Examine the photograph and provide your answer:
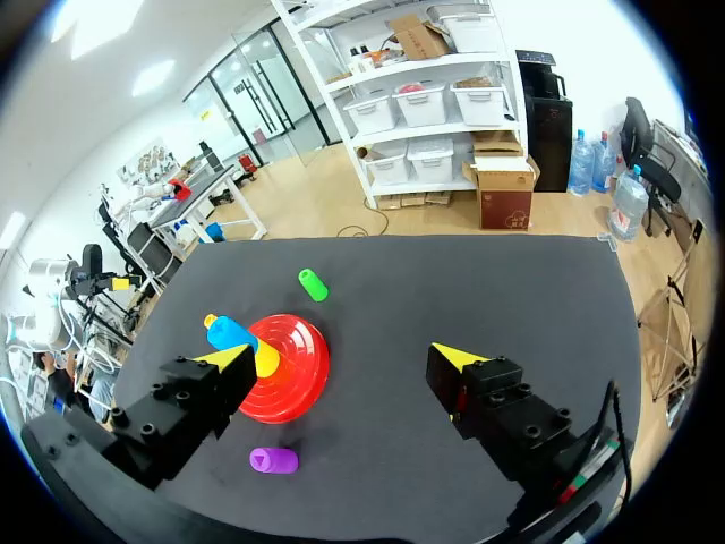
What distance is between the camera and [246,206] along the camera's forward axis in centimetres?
218.6

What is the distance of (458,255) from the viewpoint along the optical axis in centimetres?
34.1

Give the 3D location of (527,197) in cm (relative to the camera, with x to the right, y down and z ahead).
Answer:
(98.6, -37.3, 102.3)

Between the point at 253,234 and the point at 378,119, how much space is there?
5.835 feet

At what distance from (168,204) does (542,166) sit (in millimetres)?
3649

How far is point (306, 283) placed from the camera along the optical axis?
1.183 ft

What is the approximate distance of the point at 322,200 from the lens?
2296 millimetres

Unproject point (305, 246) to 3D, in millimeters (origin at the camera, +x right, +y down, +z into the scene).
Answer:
(-93, -39, 497)

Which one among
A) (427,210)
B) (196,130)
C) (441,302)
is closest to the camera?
(441,302)

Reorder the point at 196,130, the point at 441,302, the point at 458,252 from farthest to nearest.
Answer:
the point at 196,130, the point at 458,252, the point at 441,302

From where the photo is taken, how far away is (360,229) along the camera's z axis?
5.736 feet

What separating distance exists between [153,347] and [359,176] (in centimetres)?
160.7

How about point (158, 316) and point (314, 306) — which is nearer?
point (314, 306)

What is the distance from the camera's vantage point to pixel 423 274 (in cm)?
34.5

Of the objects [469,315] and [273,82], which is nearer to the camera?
[469,315]

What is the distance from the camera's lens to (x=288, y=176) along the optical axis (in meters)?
3.210

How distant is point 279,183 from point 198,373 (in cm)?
345.4

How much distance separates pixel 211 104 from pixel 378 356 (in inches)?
219.88

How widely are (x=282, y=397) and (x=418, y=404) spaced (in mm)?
165

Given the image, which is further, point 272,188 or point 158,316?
point 272,188

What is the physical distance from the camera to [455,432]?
0.609 feet

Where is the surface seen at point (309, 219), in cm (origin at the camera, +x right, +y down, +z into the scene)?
(-35.9, -41.4, 212.9)

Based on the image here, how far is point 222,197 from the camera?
3.659 meters
